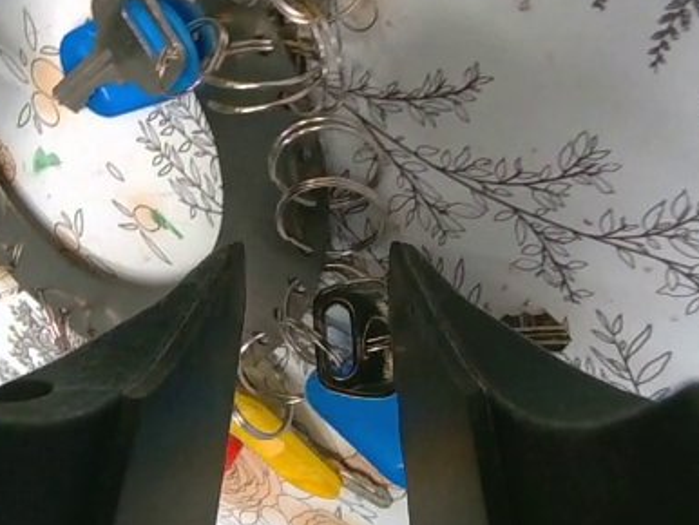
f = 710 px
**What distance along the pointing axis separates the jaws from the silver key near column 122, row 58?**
36 millimetres or so.

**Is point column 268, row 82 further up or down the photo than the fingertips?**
Point column 268, row 82 is further up in the photo.

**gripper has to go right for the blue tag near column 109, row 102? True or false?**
false

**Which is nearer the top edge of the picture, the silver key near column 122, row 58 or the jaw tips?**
The silver key near column 122, row 58 is nearer the top of the picture than the jaw tips.

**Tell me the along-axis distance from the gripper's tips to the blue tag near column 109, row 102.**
Still 37 millimetres.

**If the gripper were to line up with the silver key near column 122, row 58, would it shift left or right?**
Left, no doubt.

